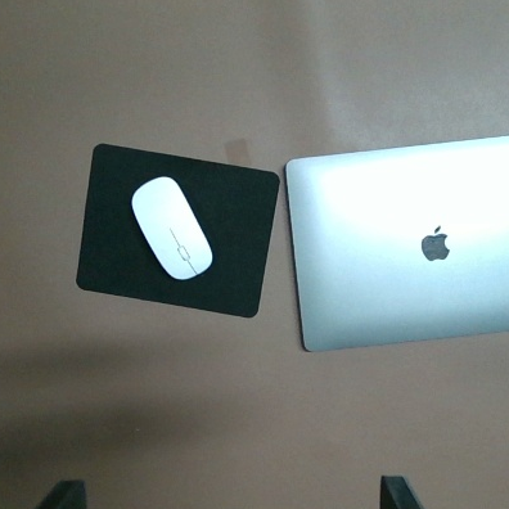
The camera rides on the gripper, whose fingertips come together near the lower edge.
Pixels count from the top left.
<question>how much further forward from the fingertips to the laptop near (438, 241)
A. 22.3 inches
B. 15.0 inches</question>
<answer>B.</answer>
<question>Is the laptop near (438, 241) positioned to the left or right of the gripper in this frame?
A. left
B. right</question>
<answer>B.</answer>
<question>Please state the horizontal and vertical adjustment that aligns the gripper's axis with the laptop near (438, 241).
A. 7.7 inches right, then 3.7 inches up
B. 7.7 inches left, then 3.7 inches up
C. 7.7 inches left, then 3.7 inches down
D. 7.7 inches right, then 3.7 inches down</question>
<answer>A.</answer>
